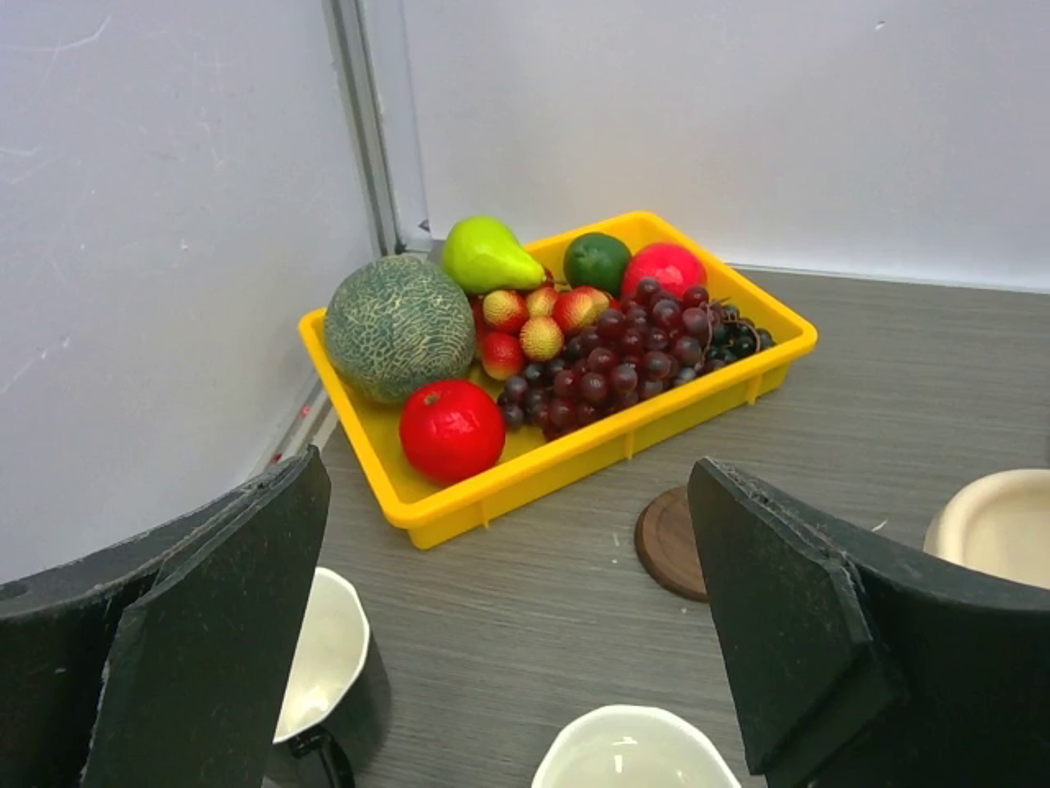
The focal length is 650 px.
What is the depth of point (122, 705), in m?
0.07
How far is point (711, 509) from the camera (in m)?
0.14
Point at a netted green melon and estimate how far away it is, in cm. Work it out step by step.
Location: (399, 320)
Endpoints: (330, 355), (466, 298)
Size in pixels = sqrt((466 - 330)^2 + (355 - 298)^2) = 147 px
Real size: about 11.2 cm
Depth = focal length * real size / size in pixels = 650 * 11.2 / 147 = 49.5 cm
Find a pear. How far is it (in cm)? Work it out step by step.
Location: (486, 261)
Endpoints: (454, 226), (516, 289)
Size in pixels = sqrt((516 - 454)^2 + (289 - 226)^2) = 88 px
Real size: about 7.5 cm
Depth = focal length * real size / size in pixels = 650 * 7.5 / 88 = 55.4 cm
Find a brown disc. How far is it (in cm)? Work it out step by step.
Location: (665, 540)
Endpoints: (657, 498), (675, 593)
Size in pixels = sqrt((675 - 657)^2 + (593 - 498)^2) = 97 px
Real size: about 6.9 cm
Depth = focal length * real size / size in pixels = 650 * 6.9 / 97 = 46.2 cm
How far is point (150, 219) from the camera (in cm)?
41.1
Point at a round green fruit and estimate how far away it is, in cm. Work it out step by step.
Location: (596, 258)
Endpoints: (565, 254), (625, 269)
Size in pixels = sqrt((625 - 565)^2 + (269 - 254)^2) = 62 px
Real size: about 5.8 cm
Depth = focal length * real size / size in pixels = 650 * 5.8 / 62 = 60.8 cm
